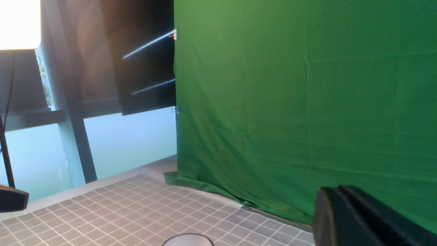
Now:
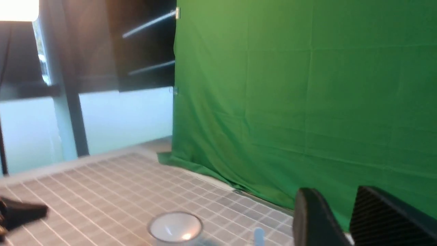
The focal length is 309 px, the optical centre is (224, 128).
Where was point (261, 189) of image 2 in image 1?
[269, 203]
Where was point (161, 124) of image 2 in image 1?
[165, 144]
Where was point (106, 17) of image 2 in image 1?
[105, 42]
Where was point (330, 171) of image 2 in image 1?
[337, 182]
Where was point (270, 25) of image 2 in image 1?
[267, 42]
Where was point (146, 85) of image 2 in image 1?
[149, 105]
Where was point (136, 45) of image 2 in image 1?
[136, 67]
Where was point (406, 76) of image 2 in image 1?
[404, 85]
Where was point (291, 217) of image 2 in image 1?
[303, 230]
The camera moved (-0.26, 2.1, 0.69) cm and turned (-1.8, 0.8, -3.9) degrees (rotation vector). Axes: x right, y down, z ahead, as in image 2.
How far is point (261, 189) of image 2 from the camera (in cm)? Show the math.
In image 1: (269, 203)
Lens distortion: small
With the camera's turn undone = (269, 203) rotated by (1.8, -0.8, 3.9) degrees = (259, 195)
Disparity in y = 195 - 189 = 6 px, too small to triangulate
Depth by eye: about 86.6 cm
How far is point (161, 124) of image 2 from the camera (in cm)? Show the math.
In image 1: (165, 144)
Lens distortion: small
With the camera's turn undone = (165, 144) rotated by (1.8, -0.8, 3.9) degrees = (160, 130)
Disparity in y = 130 - 124 = 6 px, too small to triangulate
Depth by eye: about 145.9 cm
